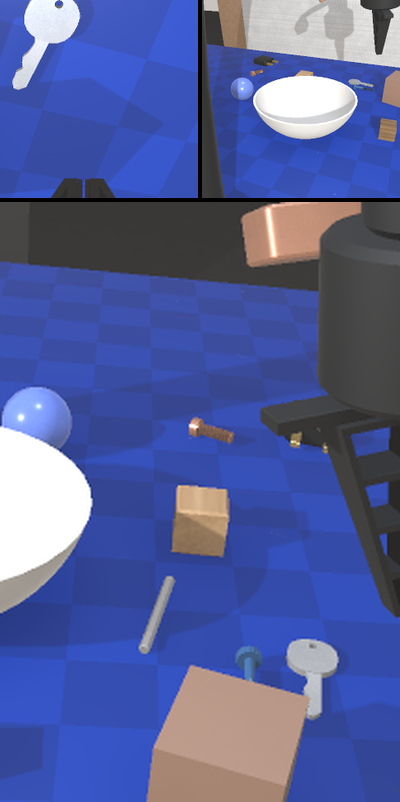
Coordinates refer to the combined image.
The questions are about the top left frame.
The distance between the lens and the key near <46, 29> is 18.1 cm.
The distance between the lens and point <63, 115> is 21.2 cm.
The distance between the lens and point <122, 59> is 19.9 cm.
The distance between the lens and point <19, 149> is 22.1 cm.
The distance between the lens and point <184, 183> is 25.1 cm.
The vector from the key near <46, 29> to point <184, 183> has a length of 13.2 cm.
